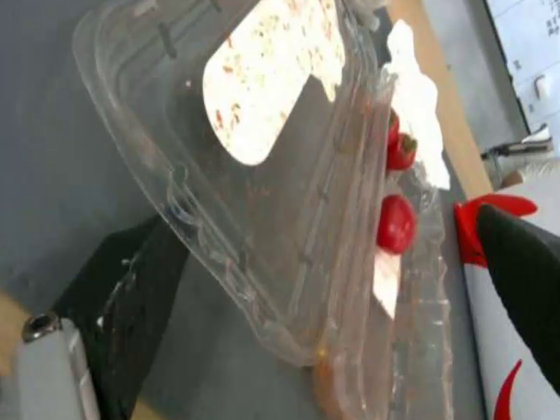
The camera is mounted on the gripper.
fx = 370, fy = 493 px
Q1. Distance from the red scraps at (x=396, y=221) to the tray at (x=279, y=169)? Measure in centimetres. A rough figure will do.
A1. about 8 cm

Q2. In this picture, how far from the camera is the spot at pixel (x=484, y=37)? Measure in centimetres. A rough figure will do.
A2. about 269 cm

Q3. How far away from the viewer does the red scraps at (x=396, y=221) sit? Measure in centimetres. A rough figure will do.
A3. about 20 cm

Q4. Find the depth of the tray at (x=279, y=169). Measure in centimetres. A rough figure will do.
A4. about 17 cm

Q5. In the actual world, the spot at pixel (x=422, y=198) is how far from the spot at pixel (x=484, y=37)? Measure in centimetres. A rough figure will do.
A5. about 300 cm

Q6. Give the depth of the spot at pixel (x=244, y=190) relative to the camera. Measure in centimetres. A rough figure will do.
A6. about 15 cm

Q7. Measured from the camera, is the spot at pixel (x=256, y=339) farther than the spot at pixel (x=95, y=113)? Reply YES or NO.
A7. YES

